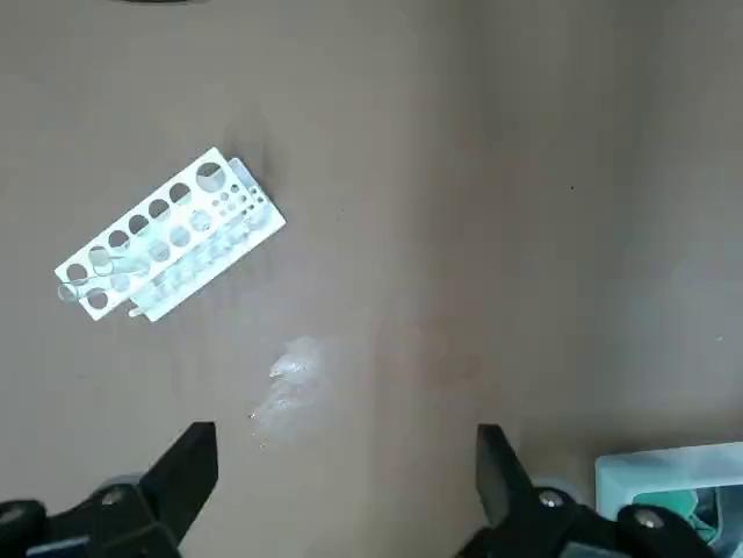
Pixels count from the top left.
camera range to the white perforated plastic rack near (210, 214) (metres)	0.471
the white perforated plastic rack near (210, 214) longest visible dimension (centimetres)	23.8
